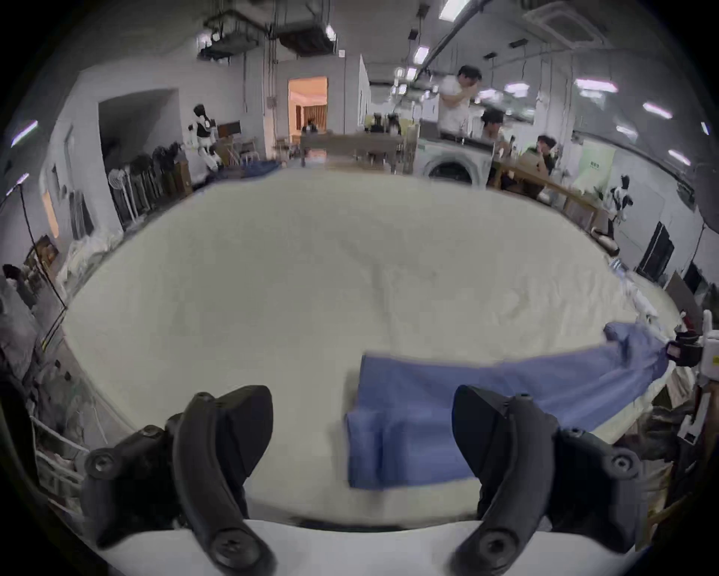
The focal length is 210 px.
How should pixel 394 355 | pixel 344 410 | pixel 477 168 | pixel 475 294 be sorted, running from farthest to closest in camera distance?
pixel 477 168 > pixel 475 294 > pixel 394 355 > pixel 344 410

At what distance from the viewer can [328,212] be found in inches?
19.24

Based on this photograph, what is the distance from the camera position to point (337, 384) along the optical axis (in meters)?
0.20

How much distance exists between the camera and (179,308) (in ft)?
0.81

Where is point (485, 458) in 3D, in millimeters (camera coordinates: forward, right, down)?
(69, 61, 82)

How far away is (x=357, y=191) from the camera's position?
2.096ft

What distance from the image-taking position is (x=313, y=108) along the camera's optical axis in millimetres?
4507

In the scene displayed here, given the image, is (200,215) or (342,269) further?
(200,215)

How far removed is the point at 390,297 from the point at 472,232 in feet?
1.10

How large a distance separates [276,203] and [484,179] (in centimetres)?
152.4

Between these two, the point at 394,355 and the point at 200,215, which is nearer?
the point at 394,355

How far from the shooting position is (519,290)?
31.1 centimetres

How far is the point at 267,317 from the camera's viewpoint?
0.25 meters

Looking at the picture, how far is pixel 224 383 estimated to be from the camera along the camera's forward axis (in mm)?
182

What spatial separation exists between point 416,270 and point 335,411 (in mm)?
241

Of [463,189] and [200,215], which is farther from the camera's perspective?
[463,189]

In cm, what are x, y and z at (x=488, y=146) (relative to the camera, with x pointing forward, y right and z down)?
(114.0, 92.9, -102.6)

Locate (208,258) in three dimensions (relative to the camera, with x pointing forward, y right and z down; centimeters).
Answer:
(33.6, -28.6, -5.7)

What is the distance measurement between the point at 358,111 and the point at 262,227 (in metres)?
6.29

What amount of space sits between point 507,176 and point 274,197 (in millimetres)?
2378

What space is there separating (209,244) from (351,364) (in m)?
0.39

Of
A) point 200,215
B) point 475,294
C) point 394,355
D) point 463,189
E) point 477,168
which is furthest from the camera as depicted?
point 477,168

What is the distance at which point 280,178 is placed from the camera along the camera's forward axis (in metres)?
0.80
